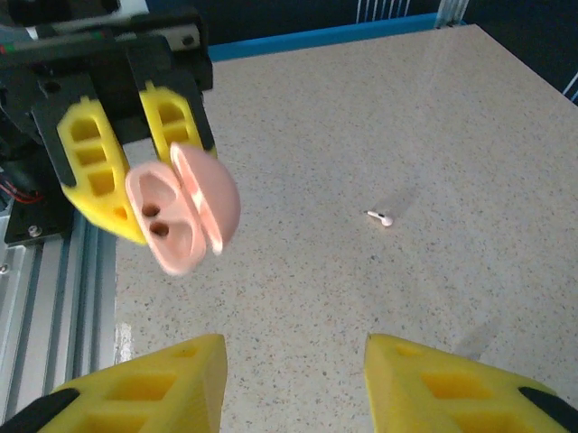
The earbud at (382, 218) sits 415 millimeters from the camera.
The distance from the camera to the case at (172, 216) is 143 millimeters.
The range from the camera to the spot at pixel (389, 239) is 410 millimeters.
The spot at pixel (390, 82) sits 599 millimeters from the camera.
Comparing the spot at pixel (370, 28) and the spot at pixel (54, 296), the smaller distance from the camera belongs to the spot at pixel (54, 296).
Comparing the spot at pixel (112, 388) and the spot at pixel (297, 342), the smaller distance from the camera belongs to the spot at pixel (112, 388).
Measured in 3D, the distance from the earbud at (382, 218) to the case at (172, 216) is 313 millimeters.
